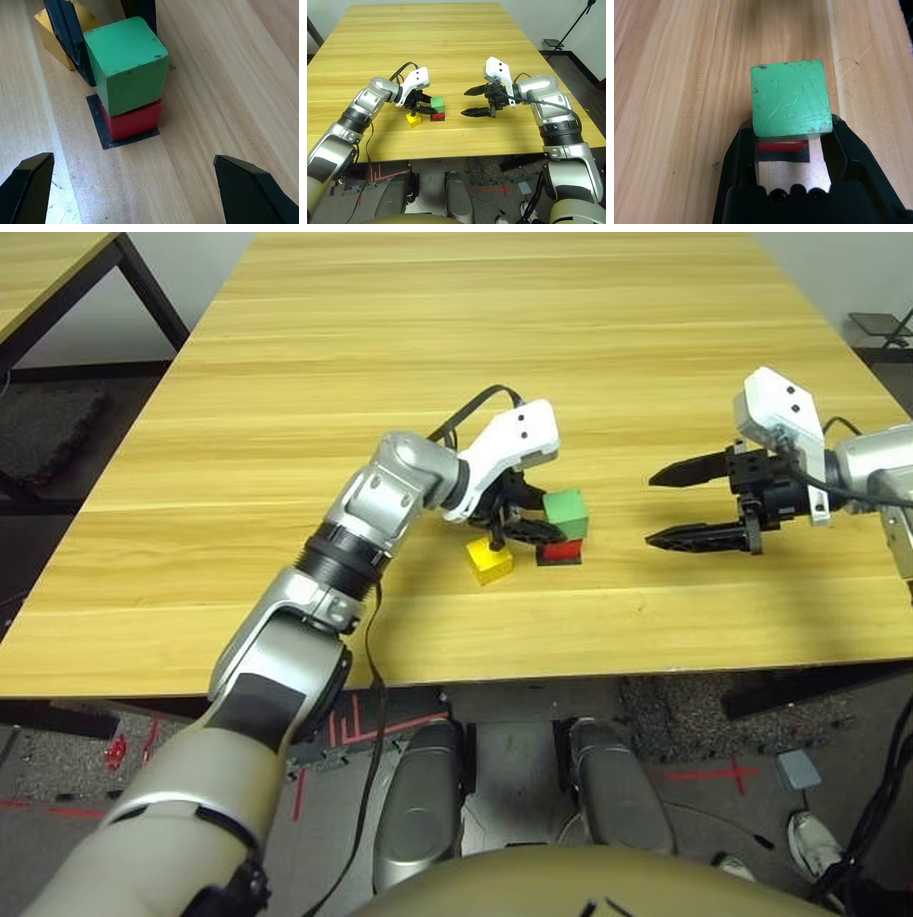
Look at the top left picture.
Question: Of the green block at (125, 54) and the red block at (132, 118), which has the smaller depth?
Answer: the green block

Question: Does the green block at (125, 54) measure less than 2 centimetres from side to side? (Y/N)
Answer: N

